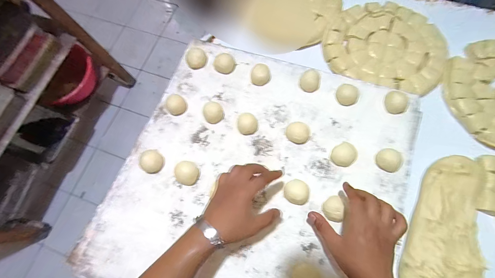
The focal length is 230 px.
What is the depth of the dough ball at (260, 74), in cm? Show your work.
Edges: (260, 63), (260, 86)
Physical span: about 5.3 cm
Span in the image = 86 - 63 = 23 px
Distance = focal length * physical span / span in the image = 230 * 5.3 / 23 = 53.0 cm
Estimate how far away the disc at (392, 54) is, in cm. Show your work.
Edges: (325, 30), (446, 63)
Physical span: about 34.3 cm
Span in the image = sqrt((446 - 325)^2 + (63 - 30)^2) = 125 px
Distance = focal length * physical span / span in the image = 230 * 34.3 / 125 = 63.1 cm
